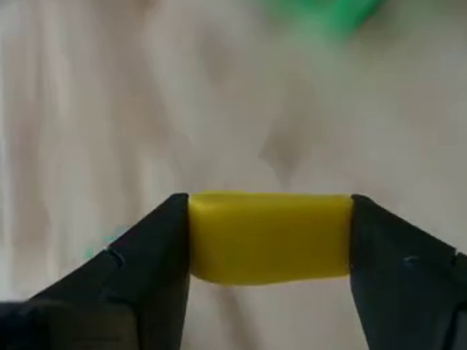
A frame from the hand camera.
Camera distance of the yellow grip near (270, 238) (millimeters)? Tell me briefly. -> In camera coordinates, the yellow grip near (270, 238) has a depth of 92 millimeters.
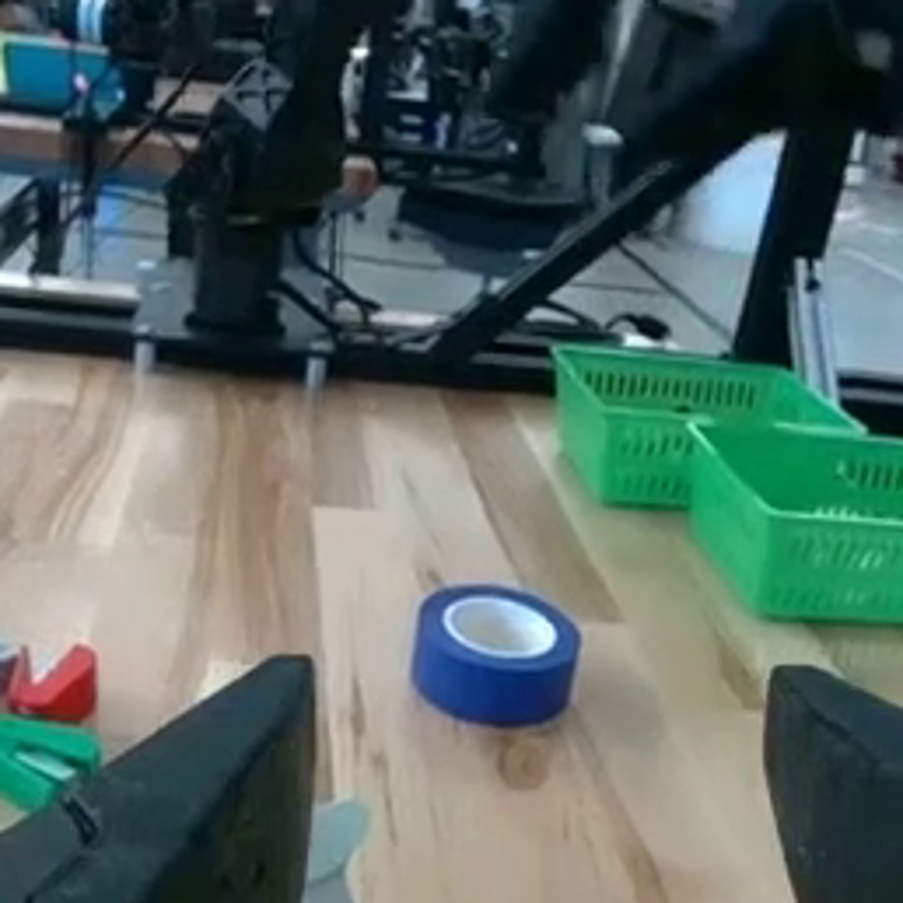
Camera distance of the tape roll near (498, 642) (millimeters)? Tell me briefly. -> In camera coordinates, the tape roll near (498, 642) has a depth of 440 millimeters.
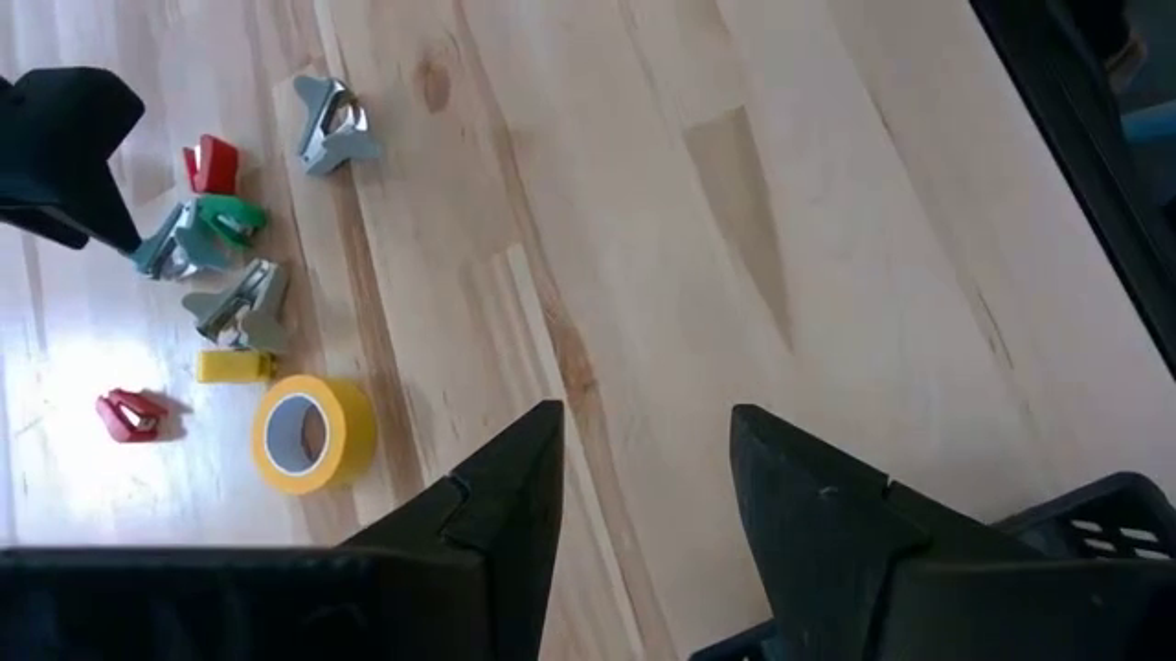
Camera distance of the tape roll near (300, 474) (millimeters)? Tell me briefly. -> In camera coordinates, the tape roll near (300, 474) has a depth of 301 millimeters.
